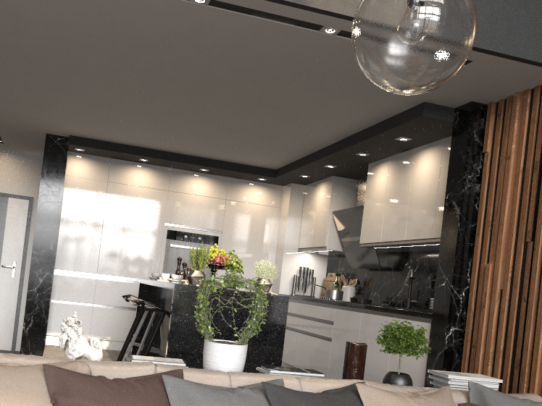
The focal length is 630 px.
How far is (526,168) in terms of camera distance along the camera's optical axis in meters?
4.12

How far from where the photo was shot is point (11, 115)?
21.2 feet

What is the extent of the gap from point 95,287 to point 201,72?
381cm

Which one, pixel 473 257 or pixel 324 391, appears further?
pixel 473 257

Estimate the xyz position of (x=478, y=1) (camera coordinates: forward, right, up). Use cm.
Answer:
(372, 114, 110)

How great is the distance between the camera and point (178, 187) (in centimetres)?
788

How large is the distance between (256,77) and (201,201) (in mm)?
3583

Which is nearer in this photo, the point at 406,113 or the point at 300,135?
the point at 406,113

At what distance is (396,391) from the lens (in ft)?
9.46

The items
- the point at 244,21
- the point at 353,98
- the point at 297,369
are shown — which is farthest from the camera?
the point at 353,98

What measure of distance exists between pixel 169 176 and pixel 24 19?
402 cm

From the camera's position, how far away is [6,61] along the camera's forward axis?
477 cm

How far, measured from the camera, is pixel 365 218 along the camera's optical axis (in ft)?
20.7

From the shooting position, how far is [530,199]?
405cm

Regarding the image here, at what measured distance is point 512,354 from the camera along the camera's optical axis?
3.93 m

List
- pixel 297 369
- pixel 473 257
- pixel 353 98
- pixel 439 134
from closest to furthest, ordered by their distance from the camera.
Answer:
1. pixel 297 369
2. pixel 473 257
3. pixel 353 98
4. pixel 439 134

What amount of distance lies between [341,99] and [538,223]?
5.53ft

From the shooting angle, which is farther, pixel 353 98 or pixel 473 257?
pixel 353 98

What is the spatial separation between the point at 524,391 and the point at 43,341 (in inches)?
203

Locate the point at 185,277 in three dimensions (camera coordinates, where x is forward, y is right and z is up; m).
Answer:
(6.52, -0.89, -0.78)

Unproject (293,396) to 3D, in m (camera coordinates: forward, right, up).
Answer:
(2.45, 0.09, -0.77)

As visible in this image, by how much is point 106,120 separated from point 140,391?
14.4 ft

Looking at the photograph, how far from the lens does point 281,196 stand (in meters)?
8.30
